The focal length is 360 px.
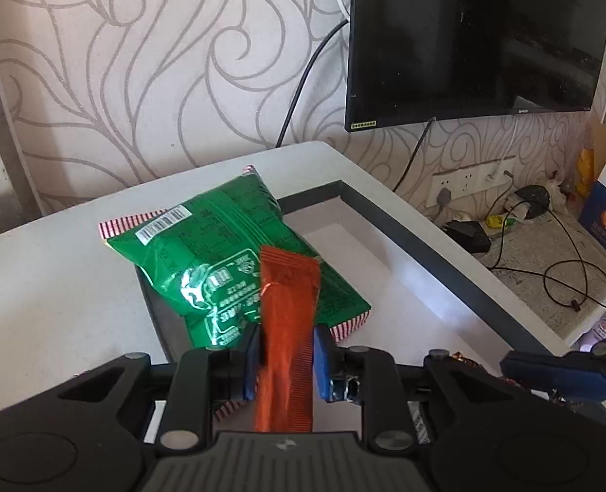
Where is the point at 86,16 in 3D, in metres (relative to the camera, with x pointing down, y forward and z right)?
(-0.275, 0.311, -0.254)

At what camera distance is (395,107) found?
49.9 centimetres

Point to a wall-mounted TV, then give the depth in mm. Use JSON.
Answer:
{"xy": [473, 25], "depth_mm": 460}

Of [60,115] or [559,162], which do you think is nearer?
[60,115]

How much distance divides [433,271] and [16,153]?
48.3 centimetres

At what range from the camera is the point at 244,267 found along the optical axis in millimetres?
173

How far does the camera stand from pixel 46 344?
20.5cm

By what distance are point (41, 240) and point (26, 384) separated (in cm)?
16.7

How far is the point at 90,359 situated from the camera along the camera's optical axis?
7.91 inches

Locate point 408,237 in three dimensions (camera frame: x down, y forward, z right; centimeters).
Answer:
(-0.6, 24.1, 7.2)

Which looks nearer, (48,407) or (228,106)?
(48,407)

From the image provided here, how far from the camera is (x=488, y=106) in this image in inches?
23.34

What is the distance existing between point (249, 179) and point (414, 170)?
1.903 feet

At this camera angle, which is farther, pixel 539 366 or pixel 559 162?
pixel 559 162

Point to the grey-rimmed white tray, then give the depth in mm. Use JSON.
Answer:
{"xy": [421, 247], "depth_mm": 234}

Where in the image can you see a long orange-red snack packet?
(289, 312)

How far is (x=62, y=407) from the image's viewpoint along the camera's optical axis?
59mm

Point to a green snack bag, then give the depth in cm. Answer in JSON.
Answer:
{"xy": [221, 258], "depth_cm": 17.4}

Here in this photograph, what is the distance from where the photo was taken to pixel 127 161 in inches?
17.82

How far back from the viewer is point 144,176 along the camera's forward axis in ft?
1.570

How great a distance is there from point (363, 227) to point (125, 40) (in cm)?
36.2
